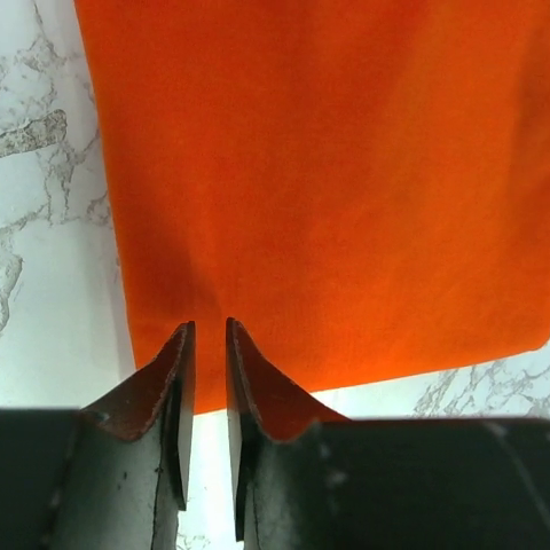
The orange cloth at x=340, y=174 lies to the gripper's right.
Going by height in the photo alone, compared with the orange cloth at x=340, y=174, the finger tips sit lower.
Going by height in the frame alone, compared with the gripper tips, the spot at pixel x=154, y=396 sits lower.
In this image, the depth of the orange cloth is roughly 164 mm.
